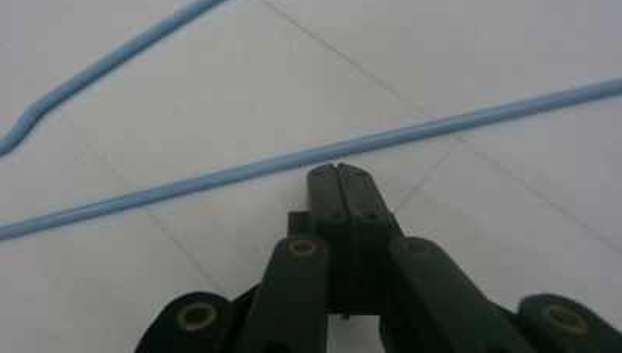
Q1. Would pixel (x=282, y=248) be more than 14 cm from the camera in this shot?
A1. no

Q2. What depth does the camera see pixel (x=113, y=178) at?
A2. Pixel (x=113, y=178) sits 12.7 cm from the camera.

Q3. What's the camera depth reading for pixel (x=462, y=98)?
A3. In camera coordinates, pixel (x=462, y=98) has a depth of 12.4 cm.

